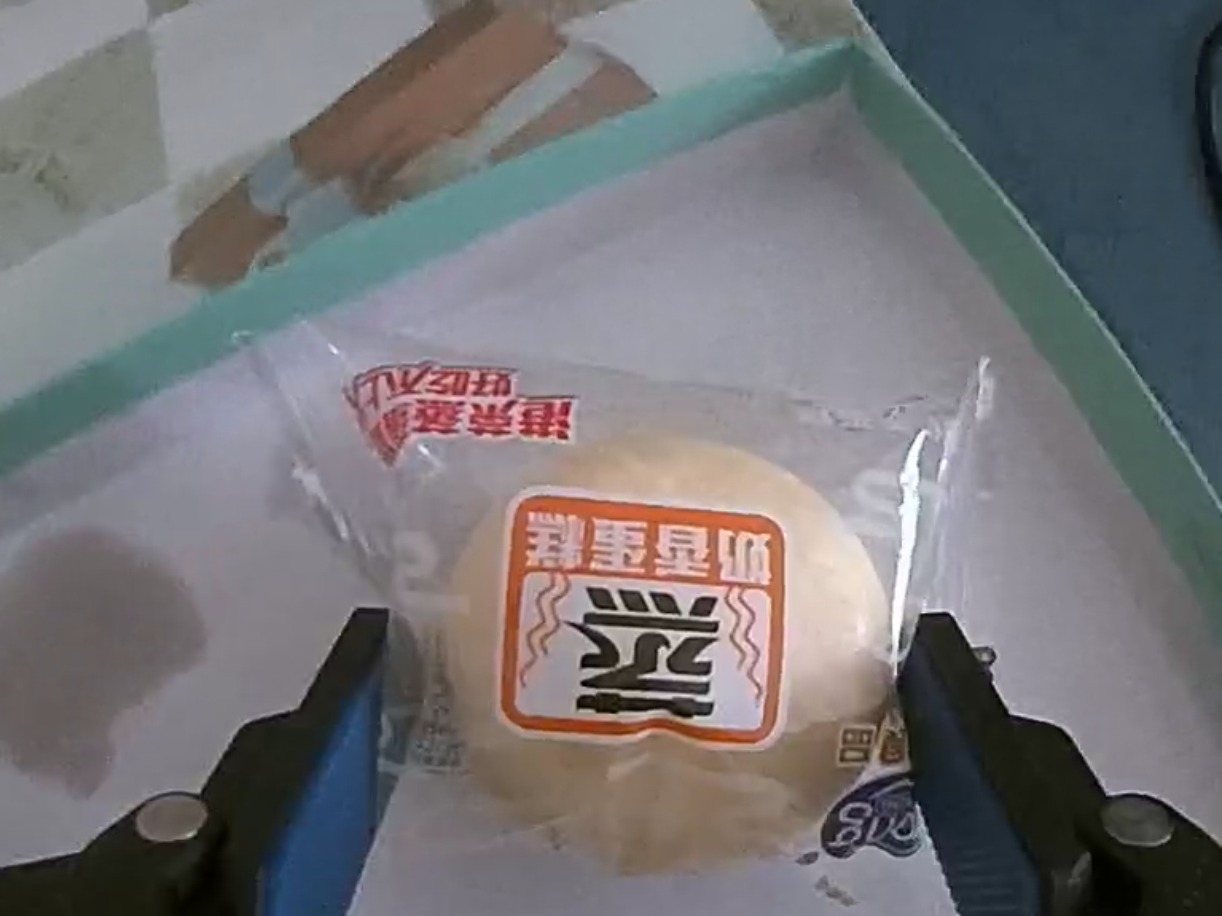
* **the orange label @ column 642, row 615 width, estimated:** 30 mm.
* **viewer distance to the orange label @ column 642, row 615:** 101 mm.
